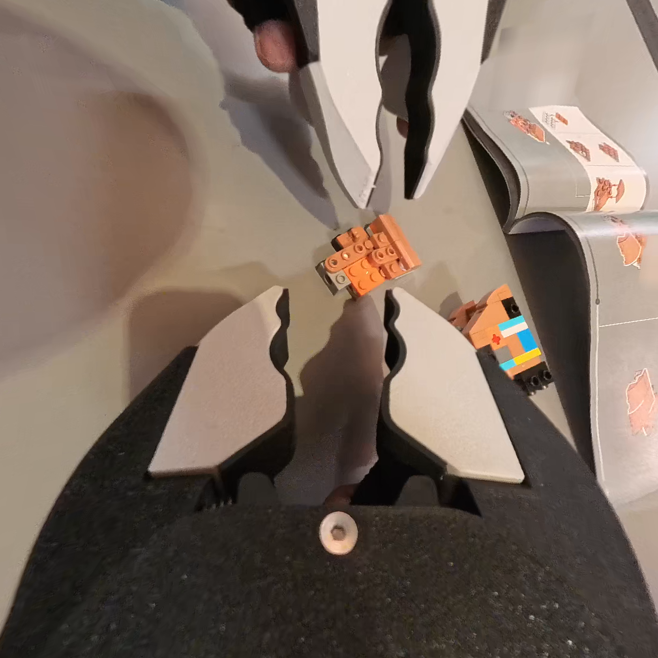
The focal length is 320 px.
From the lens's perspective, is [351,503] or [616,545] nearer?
[616,545]

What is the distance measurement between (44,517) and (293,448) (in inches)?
4.02

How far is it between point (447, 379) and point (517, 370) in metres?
0.075

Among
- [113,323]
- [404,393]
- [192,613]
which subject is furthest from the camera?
[113,323]

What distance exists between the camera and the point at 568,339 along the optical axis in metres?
0.193

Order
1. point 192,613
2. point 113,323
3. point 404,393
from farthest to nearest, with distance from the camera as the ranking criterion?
point 113,323 > point 404,393 > point 192,613

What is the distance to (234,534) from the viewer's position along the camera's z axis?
5.2 centimetres

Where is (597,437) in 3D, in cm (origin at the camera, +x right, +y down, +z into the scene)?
(14.2, 5.7, 16.8)

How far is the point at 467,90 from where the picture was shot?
122 mm

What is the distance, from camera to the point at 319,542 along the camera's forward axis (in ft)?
0.169

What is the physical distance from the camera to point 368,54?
102mm

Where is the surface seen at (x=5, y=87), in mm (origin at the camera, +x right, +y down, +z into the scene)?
(-150, -113, 146)

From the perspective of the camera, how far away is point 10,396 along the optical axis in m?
0.122

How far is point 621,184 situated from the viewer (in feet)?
0.692

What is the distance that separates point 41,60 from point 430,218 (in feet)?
0.713

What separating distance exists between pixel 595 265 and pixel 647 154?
220 millimetres

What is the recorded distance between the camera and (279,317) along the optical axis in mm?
111

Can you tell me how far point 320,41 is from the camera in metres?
0.095

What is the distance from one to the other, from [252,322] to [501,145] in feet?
0.658

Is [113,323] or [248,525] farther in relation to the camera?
[113,323]

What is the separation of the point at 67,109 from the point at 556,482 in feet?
0.769

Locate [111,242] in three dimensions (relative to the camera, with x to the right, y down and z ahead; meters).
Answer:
(-0.097, -0.039, 0.142)

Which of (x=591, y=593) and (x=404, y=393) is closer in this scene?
(x=591, y=593)
